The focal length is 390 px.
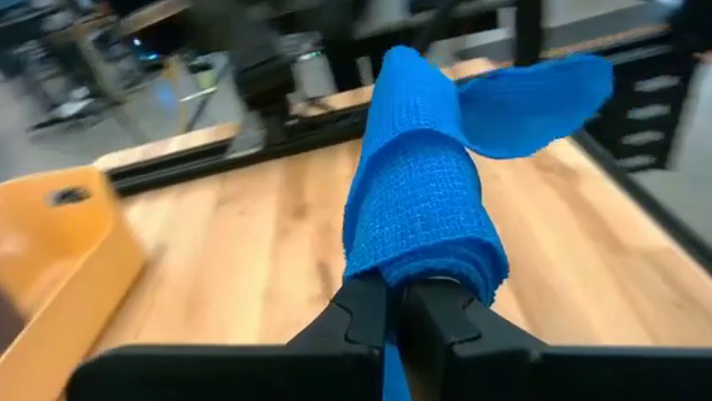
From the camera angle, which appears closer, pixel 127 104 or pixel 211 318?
pixel 211 318

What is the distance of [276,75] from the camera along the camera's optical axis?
0.518 meters

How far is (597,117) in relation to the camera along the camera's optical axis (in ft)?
1.882

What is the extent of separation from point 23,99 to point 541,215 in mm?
5176

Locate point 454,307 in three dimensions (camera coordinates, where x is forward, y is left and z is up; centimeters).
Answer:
(7.1, -1.8, -1.9)

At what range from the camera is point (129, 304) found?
418 mm

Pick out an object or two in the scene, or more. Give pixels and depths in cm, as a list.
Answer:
- loose roll (419, 272): 8.5 cm

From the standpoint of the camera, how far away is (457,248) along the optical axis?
87 mm

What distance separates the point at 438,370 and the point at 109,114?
165.93 inches

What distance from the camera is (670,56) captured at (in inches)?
20.71

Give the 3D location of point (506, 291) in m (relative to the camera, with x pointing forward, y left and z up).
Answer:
(0.325, -0.126, -0.076)

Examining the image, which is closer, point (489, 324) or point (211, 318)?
point (489, 324)

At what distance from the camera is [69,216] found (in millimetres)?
462

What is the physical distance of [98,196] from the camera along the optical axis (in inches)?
17.34

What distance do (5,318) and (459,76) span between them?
2.261 feet

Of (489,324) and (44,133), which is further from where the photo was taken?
(44,133)

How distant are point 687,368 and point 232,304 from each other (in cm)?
39.4

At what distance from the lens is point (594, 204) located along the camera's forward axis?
0.376 meters
